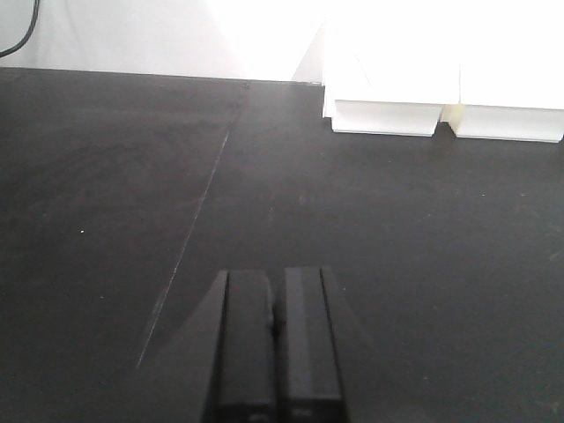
The estimated distance from pixel (247, 126) to the black table seen at (106, 176) is 20 cm.
Comparing how far the black table seen at (106, 176) and pixel (246, 257) are from the camera, the nearer is pixel (246, 257).
For pixel (247, 126) versus pixel (536, 199), closer to the camera is pixel (536, 199).
The Euclidean distance from pixel (536, 199) to pixel (341, 392) measures 45 cm.
Pixel (238, 329) lies at roughly 9 cm from the camera.
Going straight from pixel (246, 257) to pixel (142, 197) covers 14 cm.
